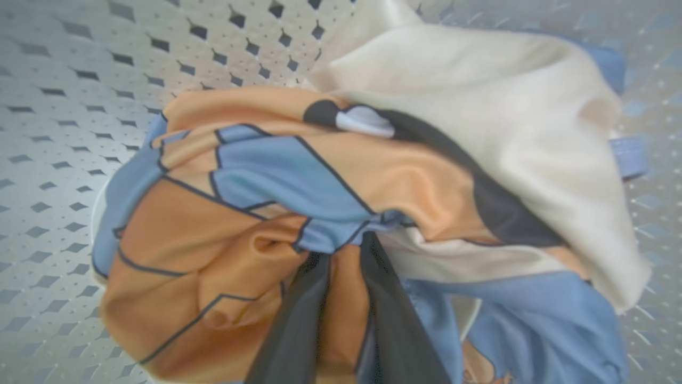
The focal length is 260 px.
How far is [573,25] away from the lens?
0.148 metres

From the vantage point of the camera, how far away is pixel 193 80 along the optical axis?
0.337ft

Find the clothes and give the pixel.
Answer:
[320,176]

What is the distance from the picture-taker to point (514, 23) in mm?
139

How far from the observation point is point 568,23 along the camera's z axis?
147mm

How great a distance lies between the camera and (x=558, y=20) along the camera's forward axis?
145 mm

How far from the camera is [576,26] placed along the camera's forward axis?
14.8cm

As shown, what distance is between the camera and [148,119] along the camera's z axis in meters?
0.105

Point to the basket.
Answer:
(64, 134)
